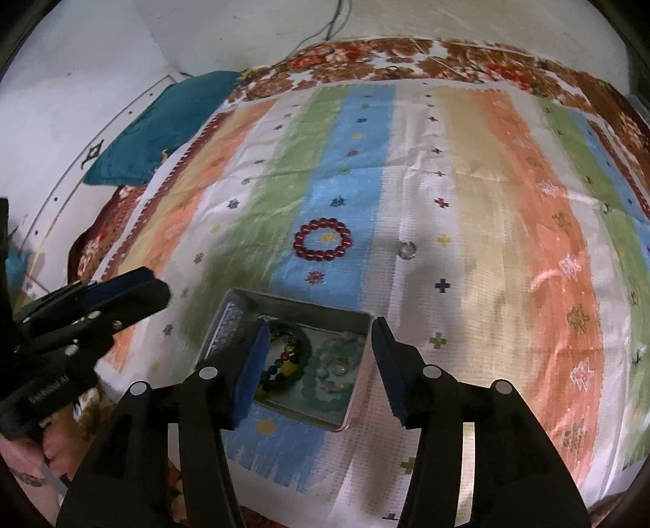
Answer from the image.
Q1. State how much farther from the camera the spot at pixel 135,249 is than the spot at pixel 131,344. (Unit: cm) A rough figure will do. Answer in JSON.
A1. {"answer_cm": 14}

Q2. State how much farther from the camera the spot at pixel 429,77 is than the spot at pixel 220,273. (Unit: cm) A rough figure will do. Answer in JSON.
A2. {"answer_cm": 17}

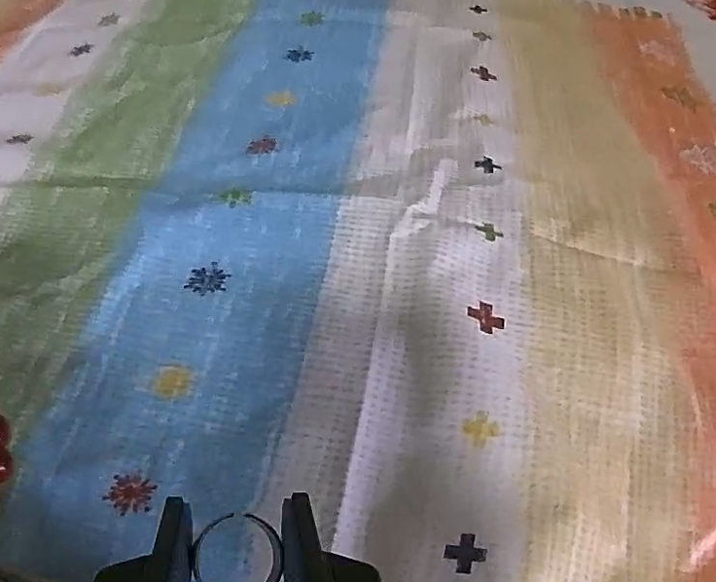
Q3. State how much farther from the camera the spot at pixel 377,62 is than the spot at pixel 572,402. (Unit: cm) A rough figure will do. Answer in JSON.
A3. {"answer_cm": 17}

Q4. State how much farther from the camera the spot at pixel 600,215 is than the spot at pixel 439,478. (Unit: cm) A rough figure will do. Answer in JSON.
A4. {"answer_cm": 10}

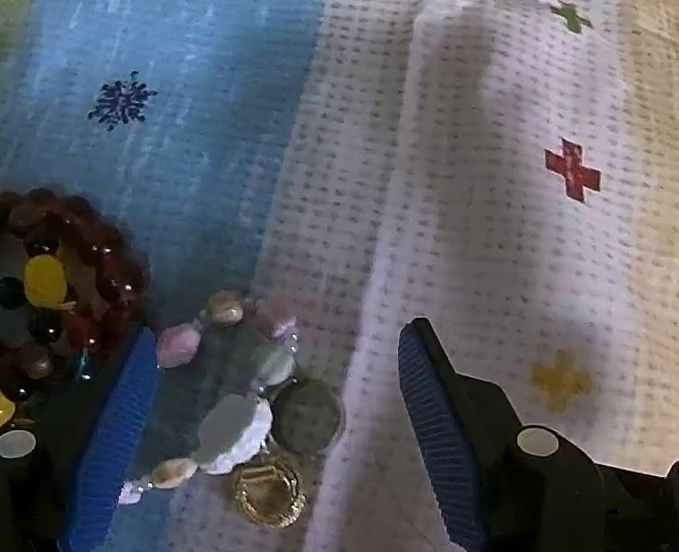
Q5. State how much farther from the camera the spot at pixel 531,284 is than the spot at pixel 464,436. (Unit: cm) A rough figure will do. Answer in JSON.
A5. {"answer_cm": 6}

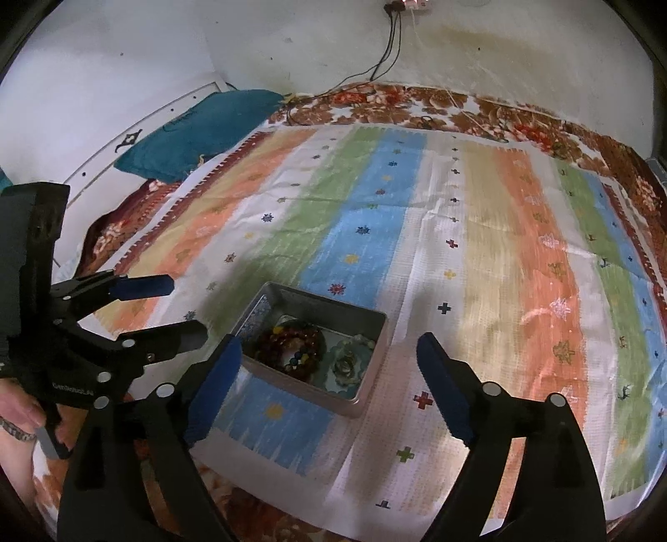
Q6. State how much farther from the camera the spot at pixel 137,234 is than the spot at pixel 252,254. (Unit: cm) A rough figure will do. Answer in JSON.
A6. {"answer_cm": 13}

